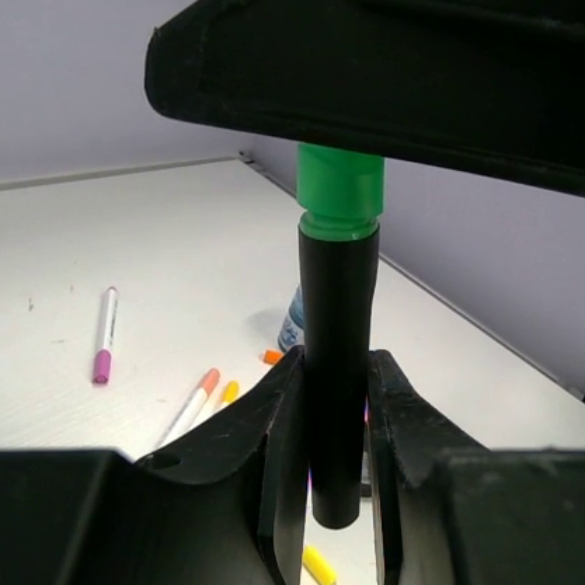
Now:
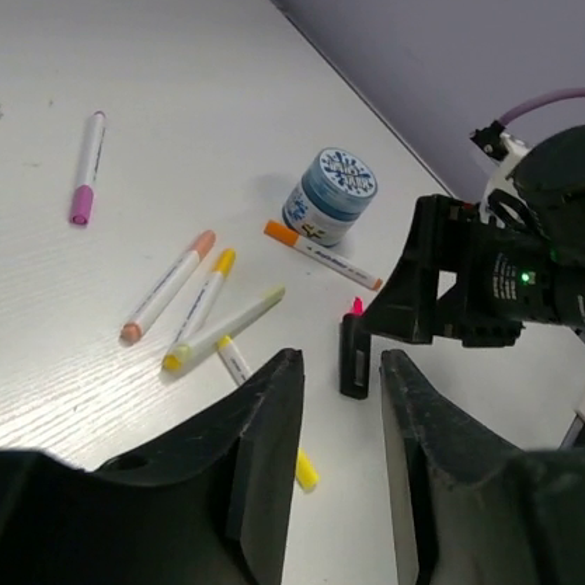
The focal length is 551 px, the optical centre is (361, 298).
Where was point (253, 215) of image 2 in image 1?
[251, 348]
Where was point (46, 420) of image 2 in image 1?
hidden
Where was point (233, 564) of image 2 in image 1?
on the gripper
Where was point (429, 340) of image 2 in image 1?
hidden
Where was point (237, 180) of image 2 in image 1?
[235, 321]
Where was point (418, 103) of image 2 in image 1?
[391, 223]
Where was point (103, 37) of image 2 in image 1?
[110, 226]
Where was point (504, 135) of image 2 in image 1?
moved
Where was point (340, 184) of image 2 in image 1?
hidden
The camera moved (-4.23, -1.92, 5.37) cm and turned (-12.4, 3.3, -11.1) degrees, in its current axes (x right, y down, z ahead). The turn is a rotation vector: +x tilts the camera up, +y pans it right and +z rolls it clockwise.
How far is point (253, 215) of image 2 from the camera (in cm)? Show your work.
Match in image 1: (251, 348)
Lens distortion: small
Corrected for the turn = (251, 348) rotated by (12.4, -3.3, 11.1) degrees = (221, 203)
Disparity in x = 221 − 253 = -32 px
Pixels from centre = 221 − 361 = -140 px
Depth = (focal length × move right − pixels from centre × move ahead) / disparity = (551 × (-4.23) − (-140) × 5.37) / (-32) = (-2330.73 − (-751.8)) / (-32) = -1578.93 / (-32) = 49.3 cm
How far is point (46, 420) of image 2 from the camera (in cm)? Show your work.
Match in image 1: hidden, so can't triangulate
Depth by eye ≈ 30.9 cm
